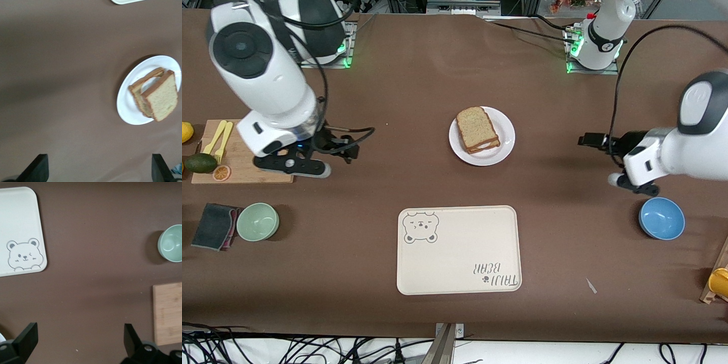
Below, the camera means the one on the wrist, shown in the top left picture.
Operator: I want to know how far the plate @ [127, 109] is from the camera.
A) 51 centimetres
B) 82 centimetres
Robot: A
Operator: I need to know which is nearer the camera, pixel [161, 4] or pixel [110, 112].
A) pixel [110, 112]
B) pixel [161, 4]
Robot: B
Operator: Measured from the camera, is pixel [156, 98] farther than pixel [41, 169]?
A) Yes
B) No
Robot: A
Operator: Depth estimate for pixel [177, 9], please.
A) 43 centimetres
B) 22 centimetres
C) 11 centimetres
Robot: A
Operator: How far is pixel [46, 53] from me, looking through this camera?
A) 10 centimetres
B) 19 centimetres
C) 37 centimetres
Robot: C
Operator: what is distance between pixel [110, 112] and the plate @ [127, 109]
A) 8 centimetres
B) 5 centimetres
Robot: B
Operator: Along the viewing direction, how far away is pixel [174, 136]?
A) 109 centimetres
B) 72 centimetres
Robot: B
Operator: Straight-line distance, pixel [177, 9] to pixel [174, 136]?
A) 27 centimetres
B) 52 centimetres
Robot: B
